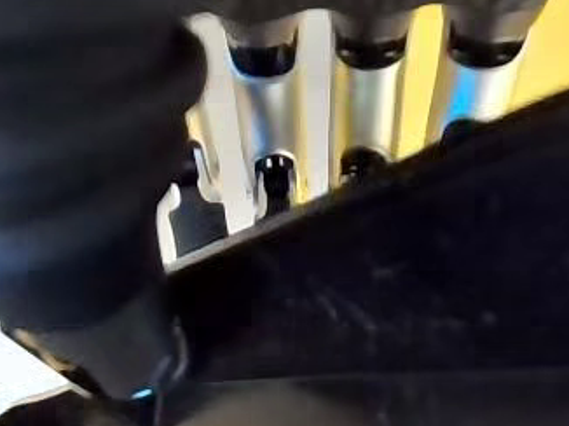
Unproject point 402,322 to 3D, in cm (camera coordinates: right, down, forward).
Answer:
(1.6, 1.5, 7.4)

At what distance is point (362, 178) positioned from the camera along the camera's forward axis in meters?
0.08

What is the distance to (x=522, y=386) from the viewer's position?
6.4 centimetres

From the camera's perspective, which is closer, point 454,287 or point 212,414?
point 454,287

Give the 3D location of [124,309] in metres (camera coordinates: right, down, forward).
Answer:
(-0.025, 0.015, 0.088)

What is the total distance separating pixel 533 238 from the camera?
6.1cm

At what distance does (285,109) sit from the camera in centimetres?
13.7

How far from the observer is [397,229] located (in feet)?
0.24

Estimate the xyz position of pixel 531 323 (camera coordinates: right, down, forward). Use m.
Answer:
(0.029, 0.013, 0.062)

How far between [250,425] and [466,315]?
4.0 cm

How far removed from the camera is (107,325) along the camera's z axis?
8.8cm

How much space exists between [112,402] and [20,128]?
64 mm

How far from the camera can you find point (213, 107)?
0.14 metres

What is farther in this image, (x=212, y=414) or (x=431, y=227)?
(x=212, y=414)

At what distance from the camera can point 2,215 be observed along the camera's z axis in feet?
0.23

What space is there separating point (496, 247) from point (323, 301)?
0.03 meters

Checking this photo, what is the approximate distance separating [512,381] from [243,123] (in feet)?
0.31

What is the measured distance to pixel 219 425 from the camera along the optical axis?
3.58 inches

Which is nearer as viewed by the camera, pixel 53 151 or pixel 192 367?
pixel 53 151

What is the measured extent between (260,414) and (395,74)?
8.3cm
